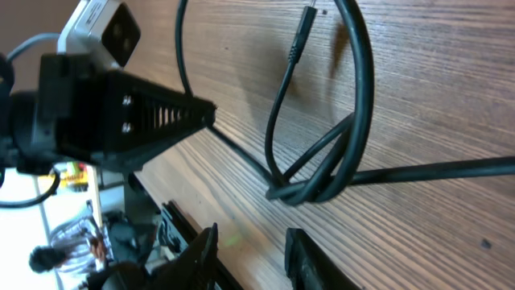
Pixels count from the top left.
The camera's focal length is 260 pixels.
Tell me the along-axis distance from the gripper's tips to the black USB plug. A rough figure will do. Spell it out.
six inches

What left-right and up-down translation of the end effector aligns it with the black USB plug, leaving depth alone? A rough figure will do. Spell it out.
right by two inches / up by three inches

